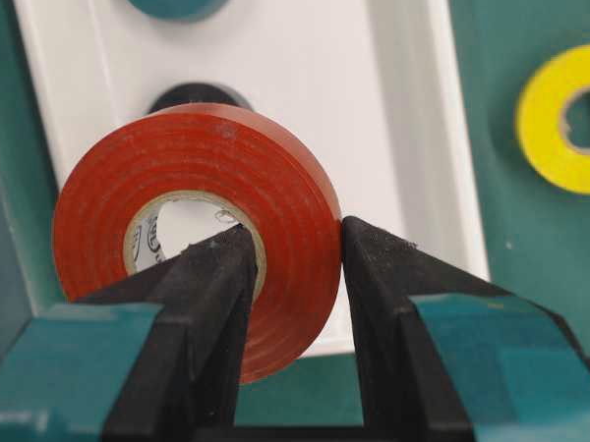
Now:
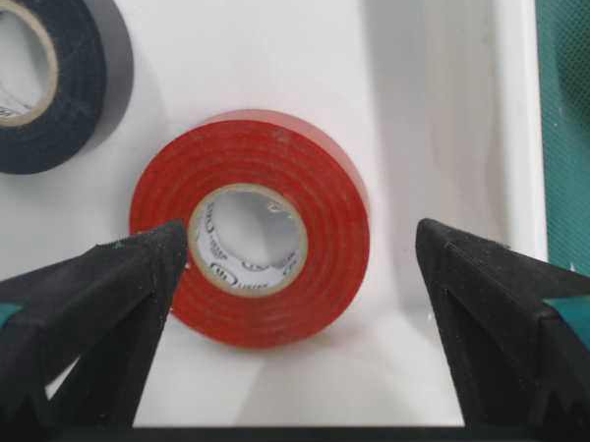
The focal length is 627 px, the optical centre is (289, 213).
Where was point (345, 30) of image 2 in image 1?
[372, 120]
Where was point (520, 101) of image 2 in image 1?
[456, 152]
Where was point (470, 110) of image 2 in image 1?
[436, 158]
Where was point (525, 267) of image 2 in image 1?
on the gripper
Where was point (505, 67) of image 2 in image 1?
[448, 136]
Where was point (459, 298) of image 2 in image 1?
on the gripper
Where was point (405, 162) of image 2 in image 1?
[408, 189]
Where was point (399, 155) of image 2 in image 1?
[404, 186]
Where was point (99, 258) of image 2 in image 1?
on the gripper
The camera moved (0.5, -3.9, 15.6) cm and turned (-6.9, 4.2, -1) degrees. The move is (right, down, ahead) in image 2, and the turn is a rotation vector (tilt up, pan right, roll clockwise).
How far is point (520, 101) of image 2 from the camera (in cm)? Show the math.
Match in image 1: (456, 152)
Lens distortion: small
With the camera's turn undone = (456, 152) rotated by (6.9, -4.2, 1) degrees = (412, 79)
Shift in x = 412 − 520 = -108 px
Pixels from centre = 412 − 289 = 123 px
Depth = (focal length × move right − pixels from centre × move ahead) / shift = (627 × 0.5 − 123 × 15.6) / (-108) = (313.5 − 1918.8) / (-108) = -1605.3 / (-108) = 14.9 cm
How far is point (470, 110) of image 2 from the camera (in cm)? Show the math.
Match in image 1: (436, 158)
Lens distortion: small
With the camera's turn undone = (436, 158) rotated by (6.9, -4.2, 1) degrees = (392, 84)
Shift in x = 392 − 470 = -78 px
Pixels from centre = 392 − 289 = 103 px
Depth = (focal length × move right − pixels from centre × move ahead) / shift = (627 × 0.5 − 103 × 15.6) / (-78) = (313.5 − 1606.8) / (-78) = -1293.3 / (-78) = 16.6 cm
